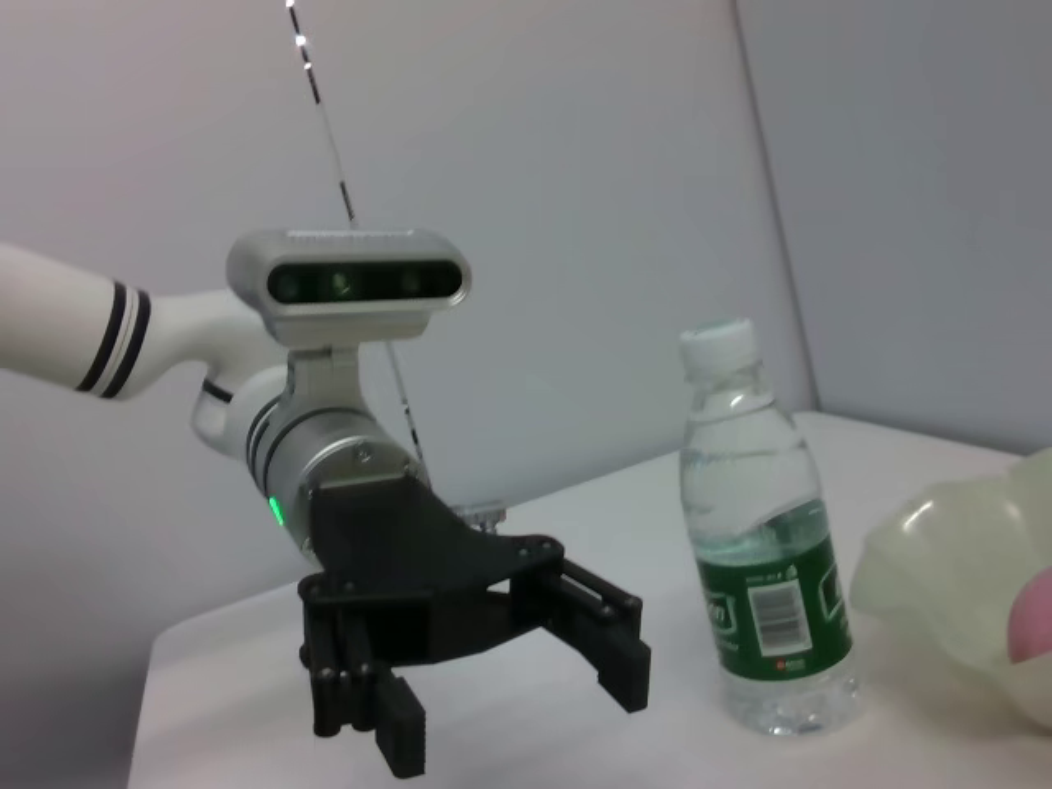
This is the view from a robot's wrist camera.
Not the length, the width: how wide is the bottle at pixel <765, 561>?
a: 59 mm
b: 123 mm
a

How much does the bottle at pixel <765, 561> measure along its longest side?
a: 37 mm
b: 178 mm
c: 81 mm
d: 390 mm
b

